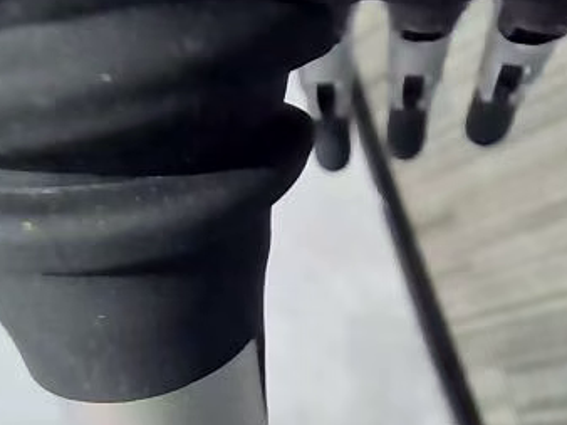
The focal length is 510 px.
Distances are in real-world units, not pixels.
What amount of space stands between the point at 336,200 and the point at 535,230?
0.829ft

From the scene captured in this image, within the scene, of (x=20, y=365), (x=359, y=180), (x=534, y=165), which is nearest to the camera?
(x=20, y=365)

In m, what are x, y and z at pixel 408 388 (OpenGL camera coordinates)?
(0.154, -0.218, -0.610)

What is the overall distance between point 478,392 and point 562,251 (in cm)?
23.0

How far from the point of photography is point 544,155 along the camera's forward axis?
1.894ft

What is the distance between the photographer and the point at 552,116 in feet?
1.864

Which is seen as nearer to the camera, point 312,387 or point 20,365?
point 20,365

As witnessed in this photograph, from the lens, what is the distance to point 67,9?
0.047 metres

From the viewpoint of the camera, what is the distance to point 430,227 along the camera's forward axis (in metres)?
0.709

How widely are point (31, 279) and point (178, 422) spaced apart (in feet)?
0.080

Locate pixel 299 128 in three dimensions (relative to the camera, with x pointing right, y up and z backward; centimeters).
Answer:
(0.2, 1.1, -6.4)

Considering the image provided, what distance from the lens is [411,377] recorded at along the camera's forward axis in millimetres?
622

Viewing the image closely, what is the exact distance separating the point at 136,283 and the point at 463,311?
68.0 centimetres

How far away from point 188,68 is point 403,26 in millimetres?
86

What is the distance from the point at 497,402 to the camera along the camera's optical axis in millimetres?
639

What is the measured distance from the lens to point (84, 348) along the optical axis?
0.201ft

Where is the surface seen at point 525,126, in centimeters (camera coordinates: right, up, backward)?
(30.1, 10.7, -59.3)

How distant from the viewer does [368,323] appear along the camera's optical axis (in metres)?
0.603

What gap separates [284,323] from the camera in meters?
0.520

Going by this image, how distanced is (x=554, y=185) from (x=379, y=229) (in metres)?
0.230

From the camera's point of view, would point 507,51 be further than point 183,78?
Yes

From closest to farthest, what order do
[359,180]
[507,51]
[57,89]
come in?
[57,89]
[507,51]
[359,180]

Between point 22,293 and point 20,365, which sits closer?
point 22,293
